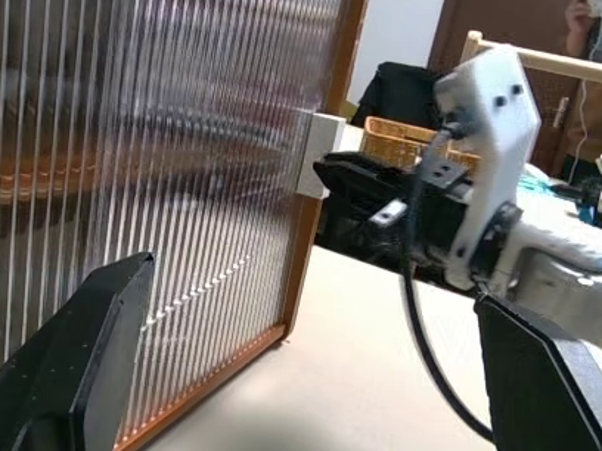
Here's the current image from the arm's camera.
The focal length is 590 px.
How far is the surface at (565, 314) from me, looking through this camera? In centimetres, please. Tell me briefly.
Close to 29.6 centimeters.
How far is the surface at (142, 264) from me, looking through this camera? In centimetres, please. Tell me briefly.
Close to 10.0 centimeters.
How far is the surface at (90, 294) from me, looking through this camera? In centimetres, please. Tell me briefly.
Close to 8.5 centimeters.
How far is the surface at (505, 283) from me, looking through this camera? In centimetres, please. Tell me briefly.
Close to 30.8 centimeters.
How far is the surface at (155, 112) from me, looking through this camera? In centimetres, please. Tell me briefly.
Close to 24.1 centimeters.
